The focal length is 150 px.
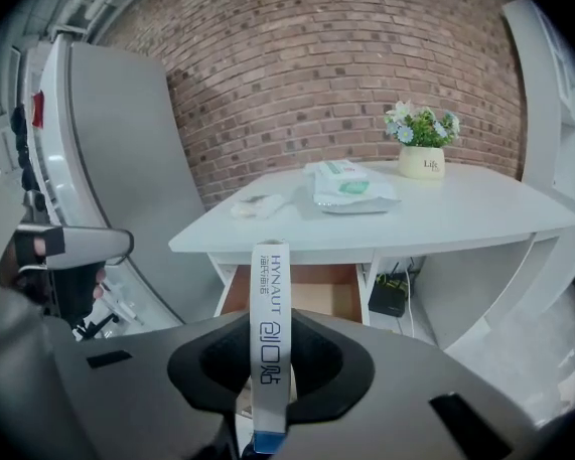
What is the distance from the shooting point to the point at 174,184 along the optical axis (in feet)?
1.913

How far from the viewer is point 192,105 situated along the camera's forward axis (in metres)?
0.562

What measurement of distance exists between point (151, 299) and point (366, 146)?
1070 mm

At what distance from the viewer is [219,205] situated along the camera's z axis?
0.363 meters

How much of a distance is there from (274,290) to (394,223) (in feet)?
0.515

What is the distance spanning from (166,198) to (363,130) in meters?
0.892

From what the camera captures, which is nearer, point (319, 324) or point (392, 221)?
point (319, 324)

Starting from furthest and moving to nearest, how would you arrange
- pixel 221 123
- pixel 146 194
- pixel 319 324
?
pixel 221 123, pixel 146 194, pixel 319 324

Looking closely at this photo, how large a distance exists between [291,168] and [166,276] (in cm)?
72.4

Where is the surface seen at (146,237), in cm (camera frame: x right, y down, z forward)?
(-51.9, 2.4, 43.7)

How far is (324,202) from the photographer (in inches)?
6.91

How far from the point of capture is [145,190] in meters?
0.437

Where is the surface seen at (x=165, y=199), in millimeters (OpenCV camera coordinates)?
(-514, -131, 534)

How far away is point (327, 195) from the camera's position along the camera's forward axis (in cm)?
17.6

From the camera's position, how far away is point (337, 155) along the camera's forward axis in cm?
63.2

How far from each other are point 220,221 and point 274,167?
0.523 m

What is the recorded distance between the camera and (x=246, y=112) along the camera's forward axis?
0.578 m

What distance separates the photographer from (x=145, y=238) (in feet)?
1.417

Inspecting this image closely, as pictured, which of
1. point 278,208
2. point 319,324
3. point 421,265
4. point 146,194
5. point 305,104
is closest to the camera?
point 319,324

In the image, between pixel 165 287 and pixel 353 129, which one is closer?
pixel 165 287

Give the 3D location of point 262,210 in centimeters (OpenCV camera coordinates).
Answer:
(-3.8, -2.9, 23.0)

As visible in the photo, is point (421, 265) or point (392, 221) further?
point (421, 265)

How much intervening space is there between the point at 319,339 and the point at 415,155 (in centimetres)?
42.6
